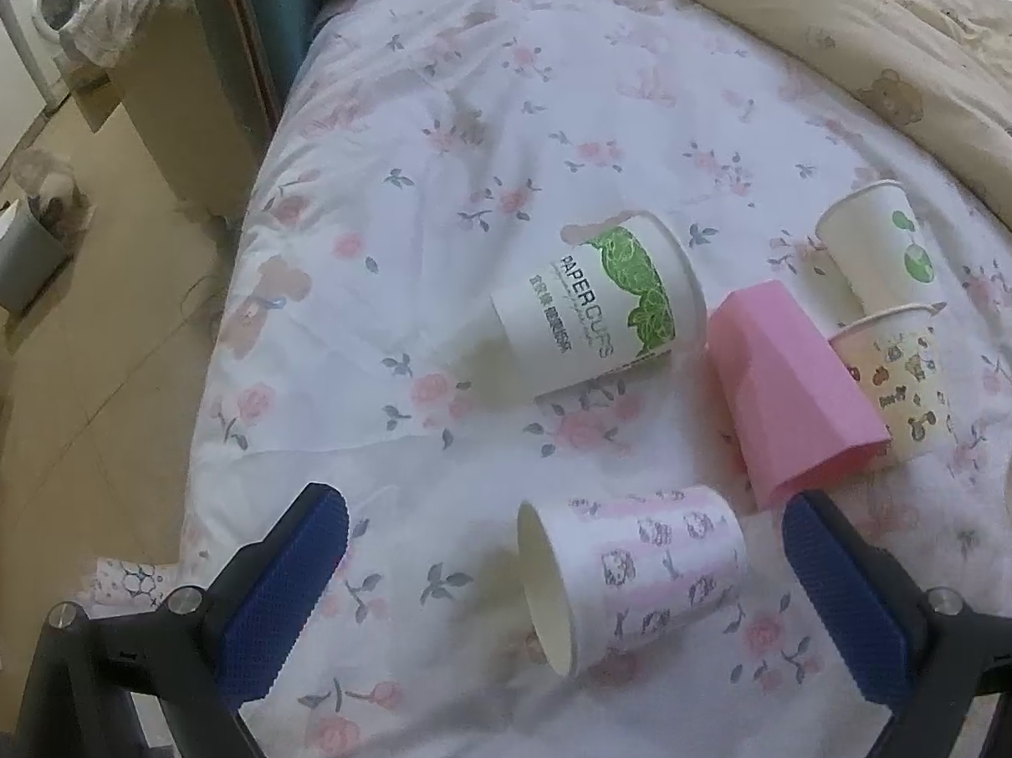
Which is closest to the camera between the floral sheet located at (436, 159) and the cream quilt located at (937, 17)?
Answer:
floral sheet
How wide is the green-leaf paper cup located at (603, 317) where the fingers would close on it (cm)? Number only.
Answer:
5.7
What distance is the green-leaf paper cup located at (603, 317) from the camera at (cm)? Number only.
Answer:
20.9
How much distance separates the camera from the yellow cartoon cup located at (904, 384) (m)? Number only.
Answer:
0.201
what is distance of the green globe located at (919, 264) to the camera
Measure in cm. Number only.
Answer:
24.6
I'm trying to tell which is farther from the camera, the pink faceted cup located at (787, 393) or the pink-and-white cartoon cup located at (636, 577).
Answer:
pink faceted cup
